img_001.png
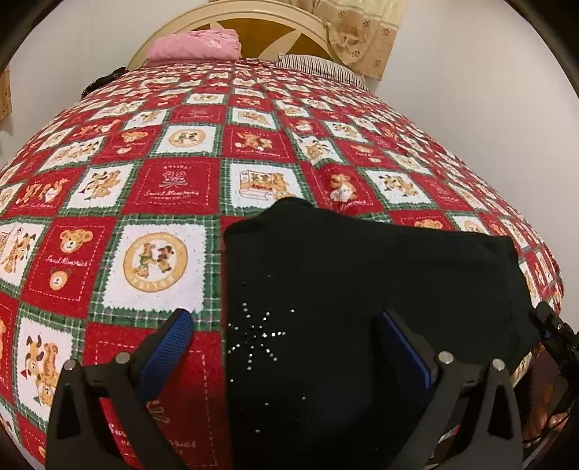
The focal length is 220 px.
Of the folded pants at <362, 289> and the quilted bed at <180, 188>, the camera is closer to the folded pants.
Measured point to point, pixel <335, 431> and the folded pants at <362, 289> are 0.08 m apart.
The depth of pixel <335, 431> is 0.07 m.
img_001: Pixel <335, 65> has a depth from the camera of 1.10 m.
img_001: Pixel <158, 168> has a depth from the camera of 0.21 m.
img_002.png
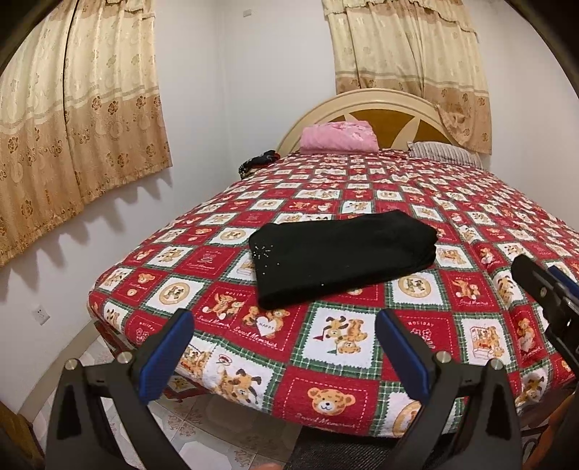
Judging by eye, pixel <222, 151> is 1.93 m from the camera.
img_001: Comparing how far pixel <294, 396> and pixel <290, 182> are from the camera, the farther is pixel <290, 182>.
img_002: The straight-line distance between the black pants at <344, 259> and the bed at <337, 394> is 0.18 m.
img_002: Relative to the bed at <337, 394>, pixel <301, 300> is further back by 0.11 m.
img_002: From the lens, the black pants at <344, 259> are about 0.30 m away.
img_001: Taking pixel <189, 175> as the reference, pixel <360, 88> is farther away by 0.92 m.
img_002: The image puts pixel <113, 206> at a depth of 1.00 m.
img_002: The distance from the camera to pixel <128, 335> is 0.26 m.
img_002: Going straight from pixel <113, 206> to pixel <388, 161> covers 1.61 m.
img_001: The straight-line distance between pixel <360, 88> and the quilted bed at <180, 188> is 1.49 m.
